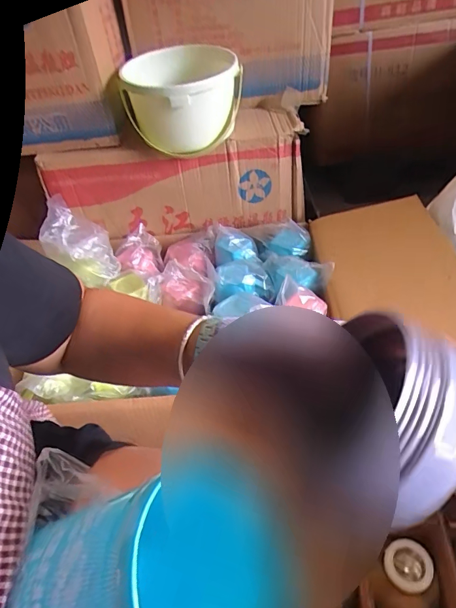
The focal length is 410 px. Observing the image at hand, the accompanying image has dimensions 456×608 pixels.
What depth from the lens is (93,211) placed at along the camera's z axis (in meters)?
0.96

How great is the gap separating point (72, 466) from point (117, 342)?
0.11 meters

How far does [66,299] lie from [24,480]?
0.531 ft

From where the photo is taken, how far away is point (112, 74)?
80.6 cm

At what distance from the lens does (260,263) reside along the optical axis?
846mm

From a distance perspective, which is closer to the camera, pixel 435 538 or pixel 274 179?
pixel 435 538

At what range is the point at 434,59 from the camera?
1.14 meters

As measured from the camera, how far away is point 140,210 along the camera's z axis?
35.67 inches

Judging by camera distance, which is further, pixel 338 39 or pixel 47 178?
pixel 338 39

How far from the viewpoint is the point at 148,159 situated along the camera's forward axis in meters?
0.84

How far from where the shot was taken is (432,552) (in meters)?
0.51

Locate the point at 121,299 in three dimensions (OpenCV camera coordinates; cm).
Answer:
(-10.7, -0.4, 40.9)

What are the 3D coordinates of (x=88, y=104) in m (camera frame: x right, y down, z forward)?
(-0.274, -0.390, 0.804)

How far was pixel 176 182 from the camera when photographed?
0.88m

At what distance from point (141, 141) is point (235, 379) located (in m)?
0.66

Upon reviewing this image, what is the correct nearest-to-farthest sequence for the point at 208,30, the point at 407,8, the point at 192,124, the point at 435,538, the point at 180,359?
the point at 180,359
the point at 435,538
the point at 192,124
the point at 208,30
the point at 407,8

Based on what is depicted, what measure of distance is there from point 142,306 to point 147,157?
544mm

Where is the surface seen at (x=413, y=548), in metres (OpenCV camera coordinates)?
(0.230, 0.301, 0.506)

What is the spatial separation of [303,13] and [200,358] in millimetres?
906

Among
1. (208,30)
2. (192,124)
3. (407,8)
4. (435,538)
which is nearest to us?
(435,538)

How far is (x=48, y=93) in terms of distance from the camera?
78.0 centimetres

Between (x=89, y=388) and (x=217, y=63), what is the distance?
658 mm

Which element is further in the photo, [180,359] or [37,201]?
[37,201]
